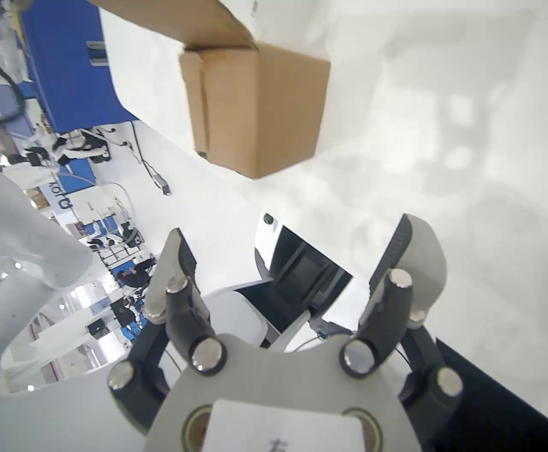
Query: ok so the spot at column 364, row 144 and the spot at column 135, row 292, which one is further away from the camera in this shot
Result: spot at column 135, row 292
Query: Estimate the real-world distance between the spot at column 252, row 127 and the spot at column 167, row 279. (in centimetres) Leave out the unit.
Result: 10.0
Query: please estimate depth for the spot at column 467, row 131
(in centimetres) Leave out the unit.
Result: 12.7
